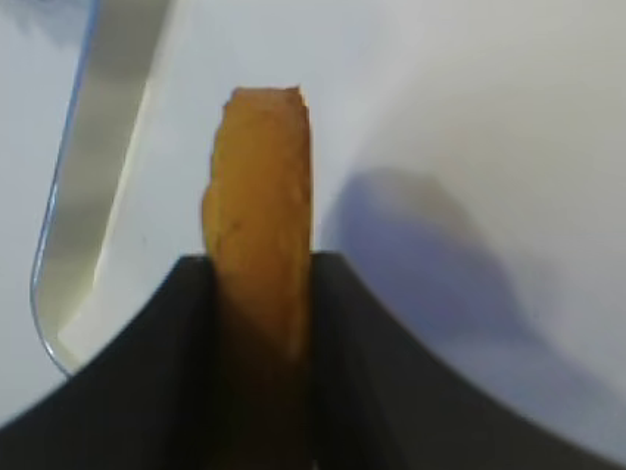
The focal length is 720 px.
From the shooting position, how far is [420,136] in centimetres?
20.5

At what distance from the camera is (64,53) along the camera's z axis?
0.919ft

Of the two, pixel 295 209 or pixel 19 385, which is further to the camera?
pixel 19 385

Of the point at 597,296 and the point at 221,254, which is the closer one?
the point at 221,254

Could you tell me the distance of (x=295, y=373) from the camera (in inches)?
4.45

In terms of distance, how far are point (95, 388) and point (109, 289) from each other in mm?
228

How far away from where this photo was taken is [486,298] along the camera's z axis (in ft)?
0.69

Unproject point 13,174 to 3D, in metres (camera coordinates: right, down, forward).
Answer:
(-0.136, -0.027, 0.320)

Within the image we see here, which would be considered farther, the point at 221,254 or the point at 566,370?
the point at 566,370

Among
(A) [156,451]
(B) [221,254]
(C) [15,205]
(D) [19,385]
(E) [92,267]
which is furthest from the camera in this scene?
(D) [19,385]

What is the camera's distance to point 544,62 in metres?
0.18

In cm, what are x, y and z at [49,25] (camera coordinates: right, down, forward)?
(-10.7, -8.5, 28.0)

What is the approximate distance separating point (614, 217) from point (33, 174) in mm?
235

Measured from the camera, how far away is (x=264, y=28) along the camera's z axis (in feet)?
0.73

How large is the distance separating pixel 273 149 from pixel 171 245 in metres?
0.16

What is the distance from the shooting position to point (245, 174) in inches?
4.62

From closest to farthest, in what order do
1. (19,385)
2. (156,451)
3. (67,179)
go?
1. (156,451)
2. (67,179)
3. (19,385)

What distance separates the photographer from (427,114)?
7.96 inches

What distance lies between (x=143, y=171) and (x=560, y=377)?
15.7 cm

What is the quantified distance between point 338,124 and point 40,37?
0.15 metres

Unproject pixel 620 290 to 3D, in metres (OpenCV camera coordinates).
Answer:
(0.076, 0.013, 0.189)

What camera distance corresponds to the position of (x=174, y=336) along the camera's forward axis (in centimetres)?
9.0

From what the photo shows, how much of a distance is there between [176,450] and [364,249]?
154mm
